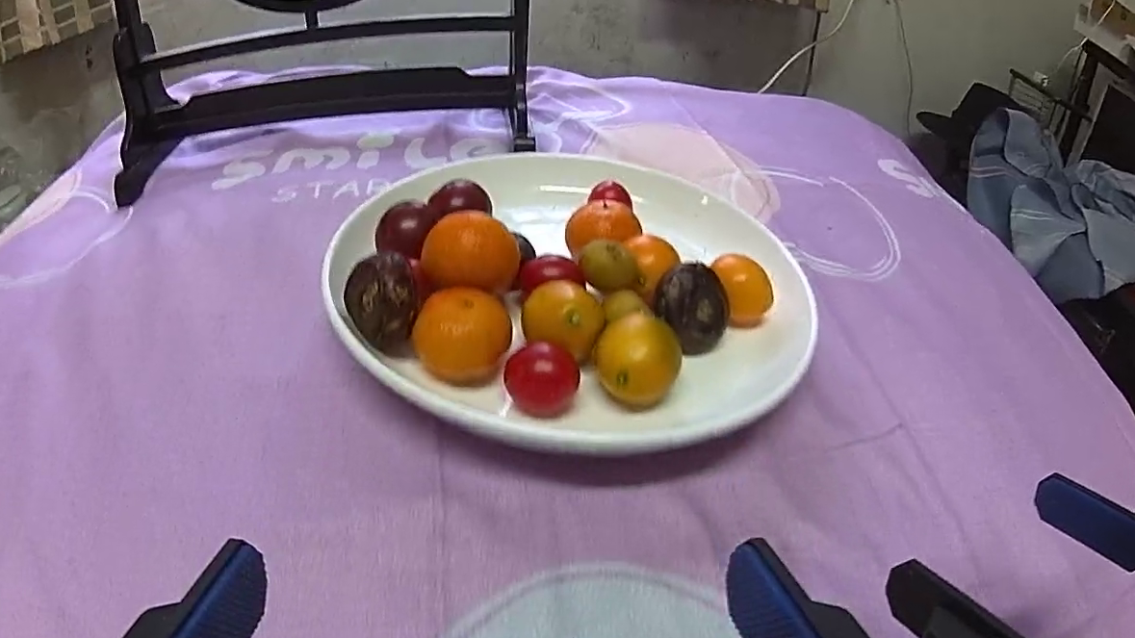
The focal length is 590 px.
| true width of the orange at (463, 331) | 40 mm |
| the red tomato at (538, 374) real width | 30 mm |
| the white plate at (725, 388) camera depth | 264 mm |
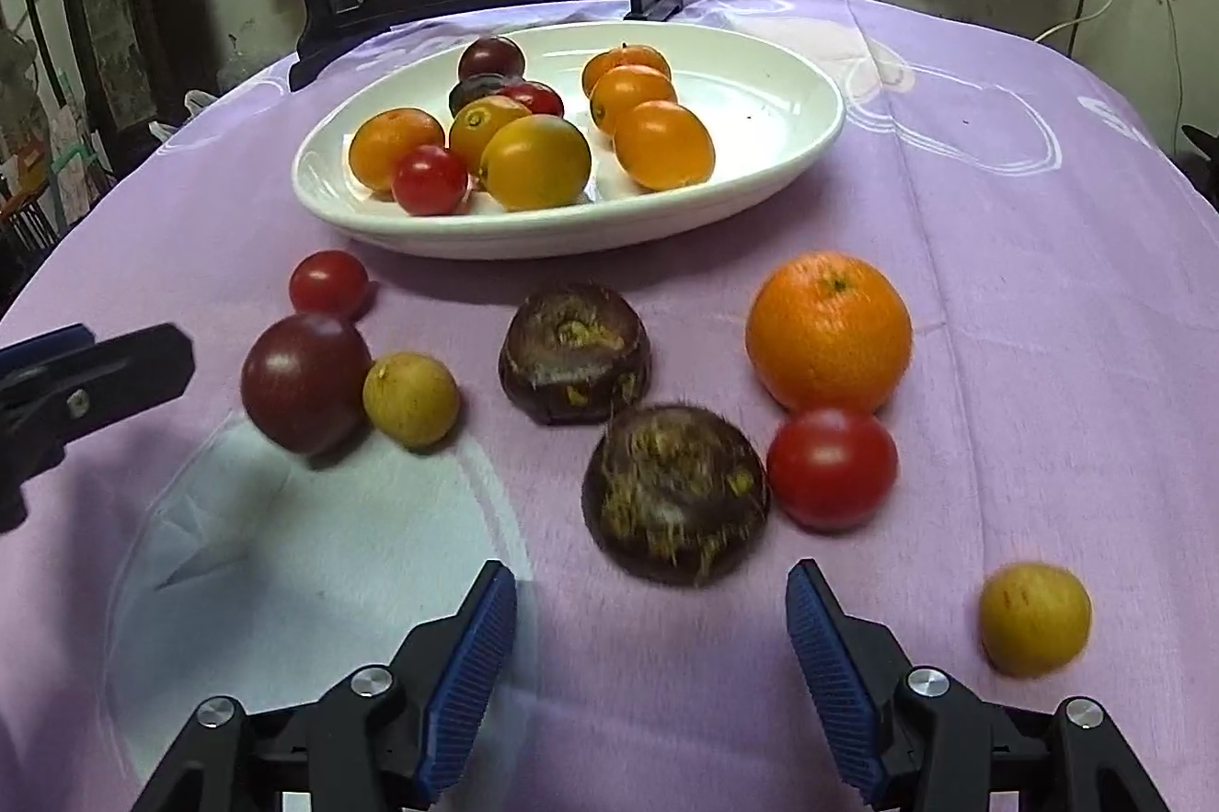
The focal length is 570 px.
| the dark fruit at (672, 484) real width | 40 mm |
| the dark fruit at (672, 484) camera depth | 118 mm |
